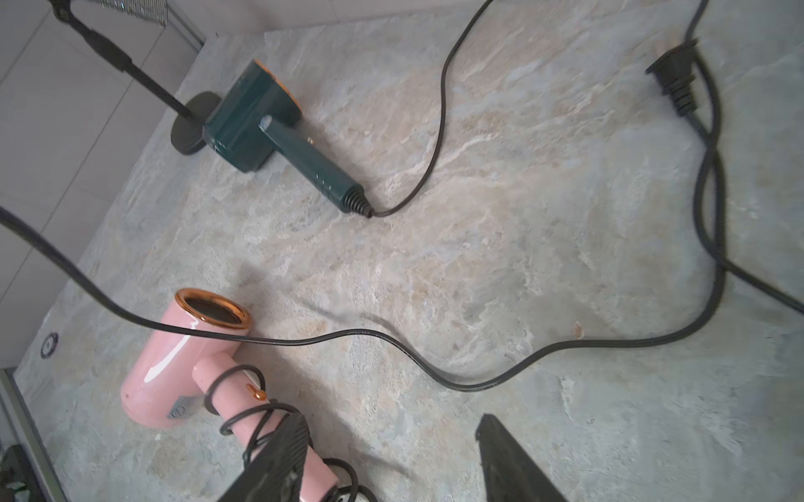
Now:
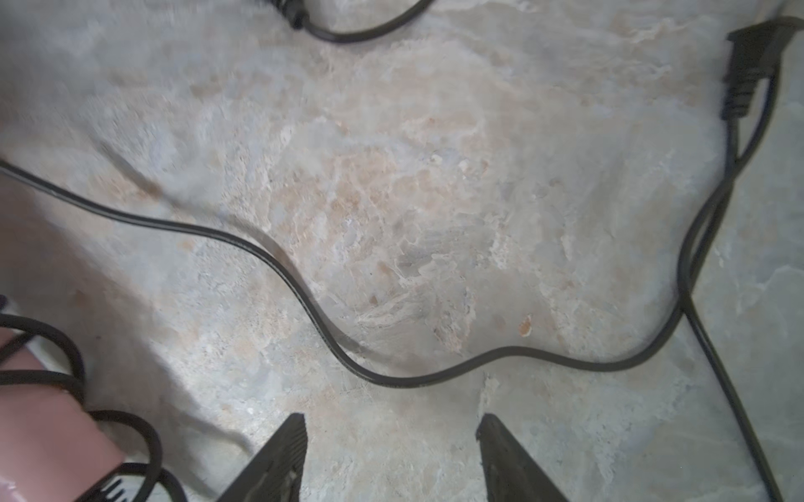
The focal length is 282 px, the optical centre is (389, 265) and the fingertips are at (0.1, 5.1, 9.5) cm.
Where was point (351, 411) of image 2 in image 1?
[464, 430]
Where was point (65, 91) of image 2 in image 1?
[280, 293]
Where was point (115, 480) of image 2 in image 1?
[339, 498]
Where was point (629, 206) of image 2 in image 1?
[628, 211]
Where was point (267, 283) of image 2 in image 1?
[389, 357]
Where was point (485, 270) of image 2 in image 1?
[527, 300]
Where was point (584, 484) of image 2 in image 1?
[709, 460]
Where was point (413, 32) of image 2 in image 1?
[429, 185]
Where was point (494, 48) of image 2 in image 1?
[479, 168]
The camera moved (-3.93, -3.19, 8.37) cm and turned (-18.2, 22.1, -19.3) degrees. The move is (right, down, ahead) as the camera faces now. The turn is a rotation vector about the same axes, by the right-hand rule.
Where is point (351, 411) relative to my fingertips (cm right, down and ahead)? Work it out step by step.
In image 1: (464, 430)
Lens distortion: small
With the camera's turn undone = (464, 430) rotated by (18.2, -22.1, 19.3) degrees = (314, 323)
Shift in y = 323 - 411 = -88 px
Pixels from centre = 323 - 265 = 58 px
Depth = (focal length * move down - pixels from centre * move ahead) / shift = (282 * (-3.19) - 58 * 8.37) / (-88) = (-899.58 - 485.46) / (-88) = -1385.04 / (-88) = 15.7 cm
Right of the camera: about -2.1 cm
Down from the camera: about 7.5 cm
Offset = (right, down, depth) - fingertips = (-2.1, 7.5, 15.7) - (0.1, 5.1, 9.5) = (-2.2, 2.4, 6.2) cm
Between the fingers? no
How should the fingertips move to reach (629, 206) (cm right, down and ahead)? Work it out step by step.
In image 1: (628, 211)
Lens distortion: small
With the camera's turn undone = (628, 211) rotated by (18.2, -22.1, 19.3) degrees = (508, 190)
Shift in x = 508 - 629 = -121 px
Pixels from centre = 508 - 389 = 119 px
Depth = (focal length * move right - pixels from centre * move ahead) / shift = (282 * (-3.93) - 119 * 8.37) / (-121) = (-1108.26 - 996.03) / (-121) = -2104.29 / (-121) = 17.4 cm
Right of the camera: about 14.9 cm
Down from the camera: about -3.4 cm
Offset = (right, down, depth) - fingertips = (14.9, -3.4, 17.4) - (0.1, 5.1, 9.5) = (14.8, -8.5, 7.9) cm
Between the fingers? no
